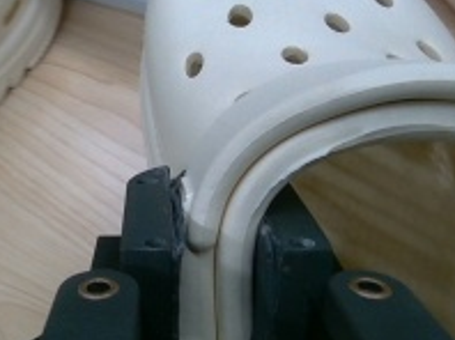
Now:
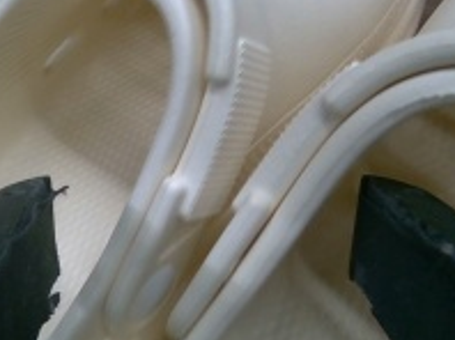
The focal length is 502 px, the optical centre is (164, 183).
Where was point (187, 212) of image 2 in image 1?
out of view
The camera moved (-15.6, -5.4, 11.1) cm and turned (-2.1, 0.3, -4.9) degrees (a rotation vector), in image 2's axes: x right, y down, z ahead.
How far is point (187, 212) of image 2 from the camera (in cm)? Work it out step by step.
In image 1: out of view, so can't triangulate
Depth ≈ 9.8 cm
